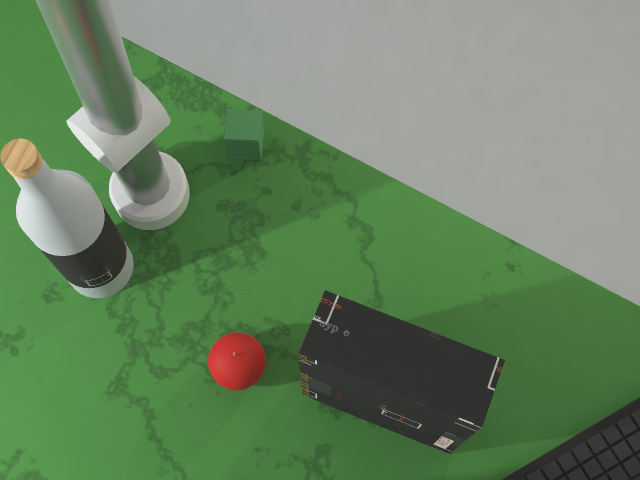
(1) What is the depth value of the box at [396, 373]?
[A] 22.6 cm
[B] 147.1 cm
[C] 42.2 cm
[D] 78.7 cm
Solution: D
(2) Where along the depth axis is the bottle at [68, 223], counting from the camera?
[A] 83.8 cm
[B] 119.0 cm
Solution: A
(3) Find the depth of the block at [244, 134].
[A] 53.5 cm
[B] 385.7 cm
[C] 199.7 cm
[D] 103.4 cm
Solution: D
